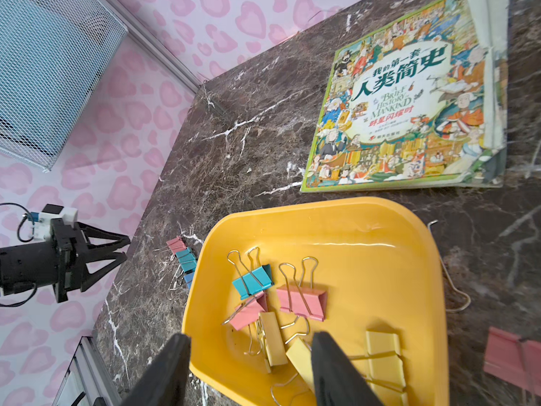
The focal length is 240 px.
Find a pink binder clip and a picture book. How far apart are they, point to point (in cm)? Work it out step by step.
Pink binder clip: at (303, 302), depth ≈ 24.7 cm
Picture book: at (413, 119), depth ≈ 25.4 cm
Gap in the image plane ≈ 20.9 cm
Depth gap = 25.4 - 24.7 = 0.7 cm
Straight-line distance = √(gap in the image plane² + depth gap²) = √(20.9² + 0.7²) = 20.9 cm
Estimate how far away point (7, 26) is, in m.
0.426
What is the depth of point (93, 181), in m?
0.626
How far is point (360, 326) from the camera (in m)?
0.219
